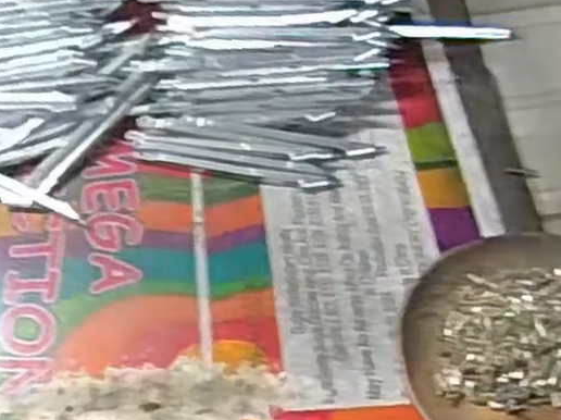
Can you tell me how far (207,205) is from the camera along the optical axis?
15.05 inches

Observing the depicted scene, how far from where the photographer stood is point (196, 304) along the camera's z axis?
0.35 metres

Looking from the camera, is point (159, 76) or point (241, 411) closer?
point (241, 411)

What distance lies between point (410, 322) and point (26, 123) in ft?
0.66

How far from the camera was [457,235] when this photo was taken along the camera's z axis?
37.5cm

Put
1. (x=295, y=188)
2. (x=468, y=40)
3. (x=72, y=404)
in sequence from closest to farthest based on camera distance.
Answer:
(x=72, y=404), (x=295, y=188), (x=468, y=40)

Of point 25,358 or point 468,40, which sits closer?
point 25,358

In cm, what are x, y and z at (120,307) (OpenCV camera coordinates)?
(-6.7, 4.1, 34.8)

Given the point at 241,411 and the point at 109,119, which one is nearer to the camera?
the point at 241,411

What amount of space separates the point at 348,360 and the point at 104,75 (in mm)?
185

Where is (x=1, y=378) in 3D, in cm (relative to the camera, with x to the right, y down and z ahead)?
(-11.0, 6.6, 32.2)

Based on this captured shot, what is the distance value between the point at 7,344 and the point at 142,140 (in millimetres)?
119

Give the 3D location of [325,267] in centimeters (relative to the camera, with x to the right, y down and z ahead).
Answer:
(1.9, 2.4, 36.4)

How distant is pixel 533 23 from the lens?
467 mm

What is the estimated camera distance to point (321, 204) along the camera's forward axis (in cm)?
38.4

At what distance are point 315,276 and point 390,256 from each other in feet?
0.11

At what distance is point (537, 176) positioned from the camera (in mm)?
398

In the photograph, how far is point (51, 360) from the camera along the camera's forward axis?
1.075 ft

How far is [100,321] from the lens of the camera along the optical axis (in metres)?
0.34

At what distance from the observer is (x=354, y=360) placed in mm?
334

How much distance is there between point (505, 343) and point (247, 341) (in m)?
0.10

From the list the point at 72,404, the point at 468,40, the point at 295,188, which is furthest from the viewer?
the point at 468,40

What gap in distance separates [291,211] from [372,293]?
0.175 ft
